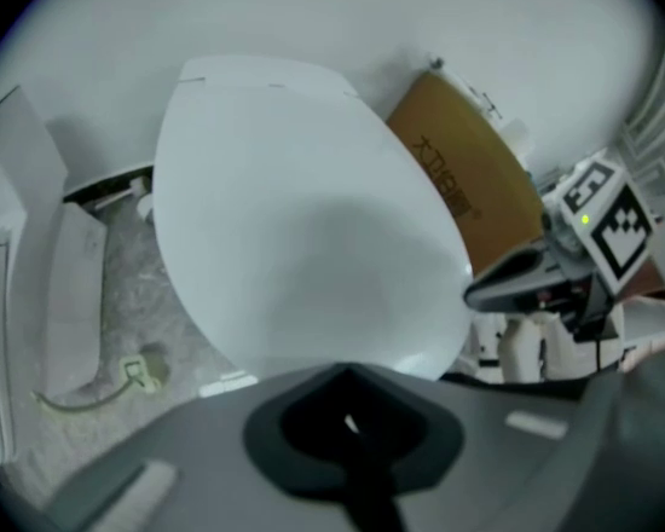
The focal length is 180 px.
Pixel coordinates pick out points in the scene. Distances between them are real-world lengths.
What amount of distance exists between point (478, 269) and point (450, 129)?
18.85 inches

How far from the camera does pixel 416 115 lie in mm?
548

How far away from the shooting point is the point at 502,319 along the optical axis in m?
1.079

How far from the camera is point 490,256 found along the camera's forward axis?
45.1 centimetres

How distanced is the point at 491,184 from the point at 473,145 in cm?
13.7

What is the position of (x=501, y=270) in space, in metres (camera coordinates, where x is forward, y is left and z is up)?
(0.153, -0.183, -0.003)

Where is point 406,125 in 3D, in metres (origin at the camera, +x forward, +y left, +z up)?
(0.600, -0.289, 0.575)

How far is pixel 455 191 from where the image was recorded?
510 millimetres

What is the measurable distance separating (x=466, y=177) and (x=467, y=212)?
11.4 centimetres

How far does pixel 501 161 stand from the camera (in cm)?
35.8

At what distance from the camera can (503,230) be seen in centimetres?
40.1

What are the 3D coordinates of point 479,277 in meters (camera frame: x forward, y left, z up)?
(0.167, -0.164, -0.011)

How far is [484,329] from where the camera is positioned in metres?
0.965

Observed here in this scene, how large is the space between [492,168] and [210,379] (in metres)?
1.050

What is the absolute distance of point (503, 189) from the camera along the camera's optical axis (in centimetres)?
37.5

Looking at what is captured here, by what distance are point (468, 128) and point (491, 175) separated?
17.3 centimetres

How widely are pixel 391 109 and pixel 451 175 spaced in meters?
0.429

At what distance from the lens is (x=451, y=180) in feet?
1.677
